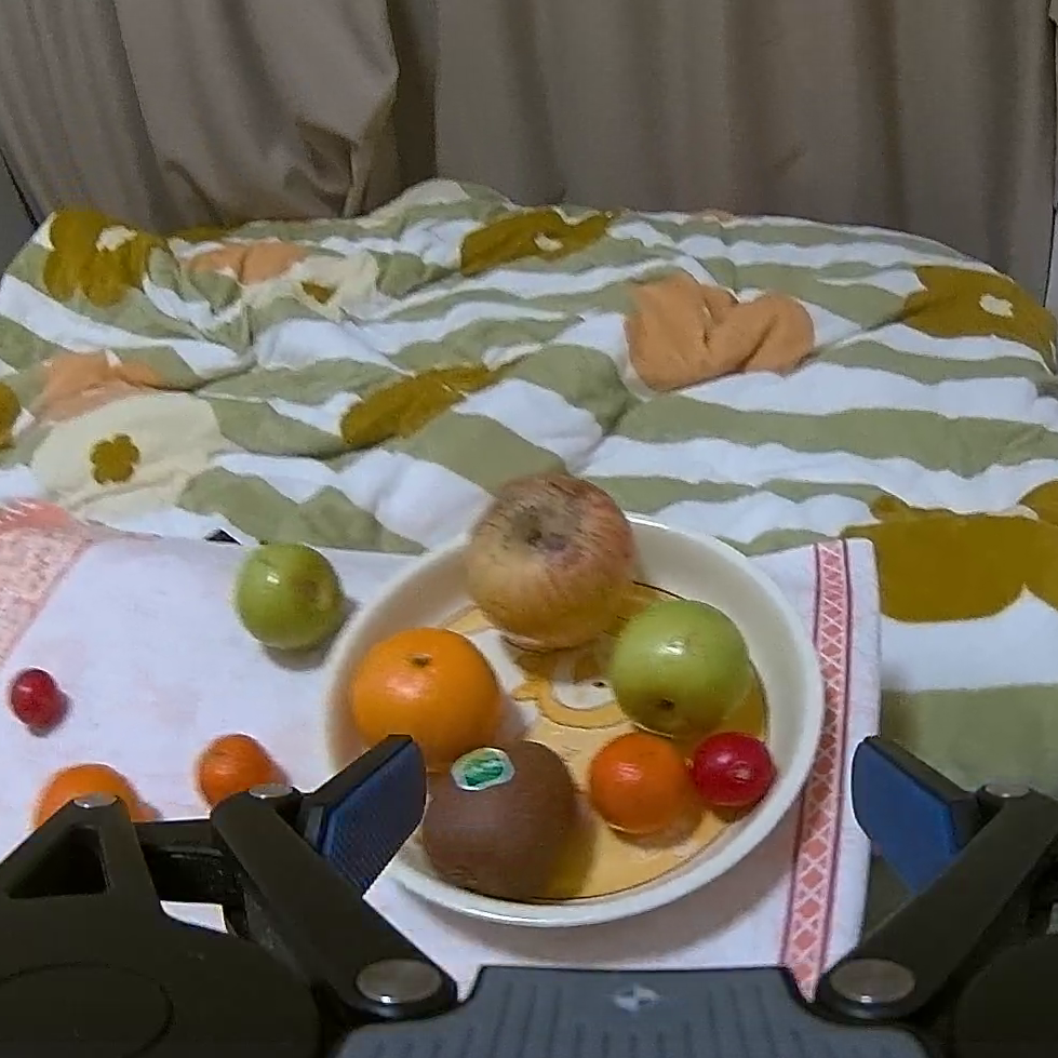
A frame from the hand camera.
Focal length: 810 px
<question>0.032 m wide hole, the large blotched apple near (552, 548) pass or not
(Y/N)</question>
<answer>N.</answer>
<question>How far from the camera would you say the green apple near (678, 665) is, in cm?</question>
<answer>Roughly 29.6 cm.</answer>
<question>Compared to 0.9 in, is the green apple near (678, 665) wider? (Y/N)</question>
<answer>Y.</answer>
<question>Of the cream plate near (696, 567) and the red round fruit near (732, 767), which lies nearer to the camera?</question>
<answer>The red round fruit.</answer>
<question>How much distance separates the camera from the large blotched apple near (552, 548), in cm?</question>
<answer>Roughly 31.9 cm from the viewpoint.</answer>
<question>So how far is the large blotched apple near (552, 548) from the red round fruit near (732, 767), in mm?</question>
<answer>approx 111 mm</answer>
